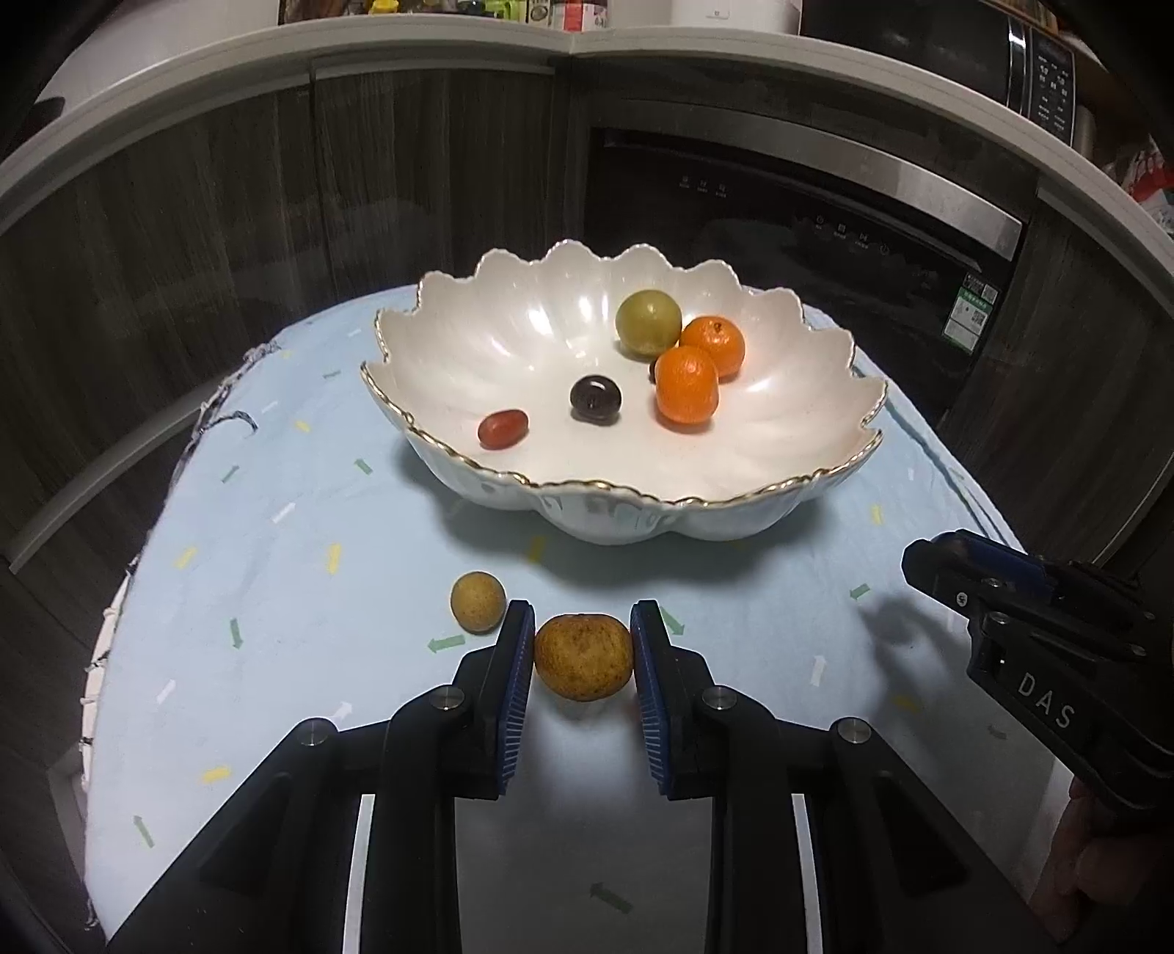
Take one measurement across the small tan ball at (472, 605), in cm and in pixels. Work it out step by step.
Physical size ≈ 2.3 cm
Endpoints: (453, 615), (504, 589)
Apparent size = √((504 − 453)² + (615 − 589)²) = 57 px
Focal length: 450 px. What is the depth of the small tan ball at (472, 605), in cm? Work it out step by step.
Distance from the camera = focal length × physical size ÷ apparent size = 450 × 2.3 ÷ 57 = 18.2 cm
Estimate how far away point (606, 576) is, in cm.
19.5
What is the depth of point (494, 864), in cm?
11.0
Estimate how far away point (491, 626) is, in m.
0.170
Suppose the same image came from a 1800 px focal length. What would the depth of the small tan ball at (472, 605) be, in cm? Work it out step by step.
Distance from the camera = focal length × physical size ÷ apparent size = 1800 × 2.3 ÷ 57 = 72.6 cm
